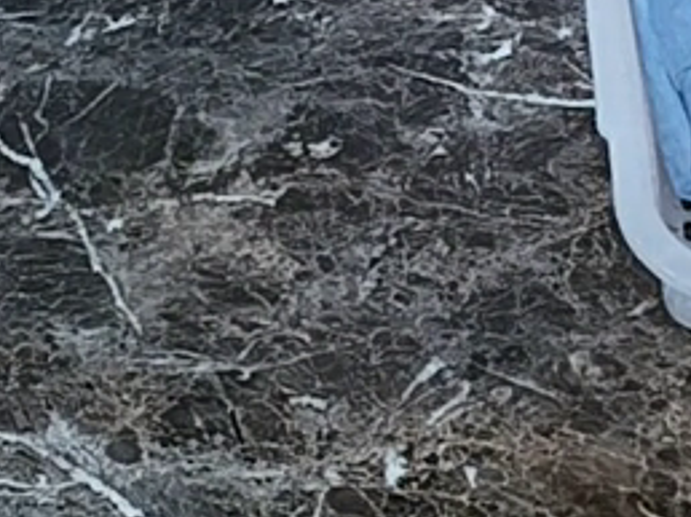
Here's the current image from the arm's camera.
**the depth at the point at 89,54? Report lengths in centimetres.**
approx. 50.3 cm

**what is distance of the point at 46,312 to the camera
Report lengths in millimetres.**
approx. 419 mm

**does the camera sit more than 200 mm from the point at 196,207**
yep

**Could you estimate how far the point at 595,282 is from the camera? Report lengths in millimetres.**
approx. 397 mm

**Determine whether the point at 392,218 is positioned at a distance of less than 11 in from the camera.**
nope

